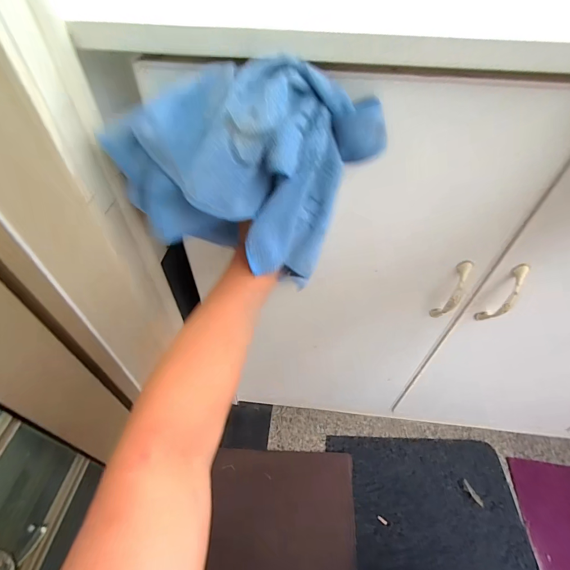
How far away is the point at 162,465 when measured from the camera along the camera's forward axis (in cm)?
22.6

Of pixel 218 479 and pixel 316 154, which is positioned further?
pixel 218 479

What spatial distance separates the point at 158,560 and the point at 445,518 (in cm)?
72.6

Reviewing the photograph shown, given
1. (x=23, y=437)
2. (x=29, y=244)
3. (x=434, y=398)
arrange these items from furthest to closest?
(x=434, y=398) → (x=23, y=437) → (x=29, y=244)

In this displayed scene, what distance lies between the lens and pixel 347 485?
71.9 centimetres

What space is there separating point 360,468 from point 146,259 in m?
0.667

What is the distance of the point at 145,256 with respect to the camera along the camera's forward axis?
0.397m

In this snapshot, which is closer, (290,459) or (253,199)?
(253,199)

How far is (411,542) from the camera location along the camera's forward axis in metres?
0.660

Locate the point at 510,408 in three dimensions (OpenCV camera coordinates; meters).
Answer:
(0.552, 0.302, 0.791)

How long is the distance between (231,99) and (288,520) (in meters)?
0.781

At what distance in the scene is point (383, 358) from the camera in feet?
2.609

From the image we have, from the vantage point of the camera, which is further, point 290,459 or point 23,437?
point 290,459

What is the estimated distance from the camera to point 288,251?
1.021 ft

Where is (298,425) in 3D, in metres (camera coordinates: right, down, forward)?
(0.035, 0.356, 0.819)

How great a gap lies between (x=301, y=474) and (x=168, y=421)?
0.607 meters

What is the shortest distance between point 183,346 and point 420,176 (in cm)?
44.3

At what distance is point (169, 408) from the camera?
24.8cm

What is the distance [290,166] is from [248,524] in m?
0.732

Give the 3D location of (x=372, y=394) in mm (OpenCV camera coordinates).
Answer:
(219, 275, 810)

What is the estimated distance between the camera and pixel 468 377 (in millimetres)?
854

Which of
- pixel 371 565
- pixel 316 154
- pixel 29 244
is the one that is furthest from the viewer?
pixel 371 565

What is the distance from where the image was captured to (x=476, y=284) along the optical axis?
1.387 ft
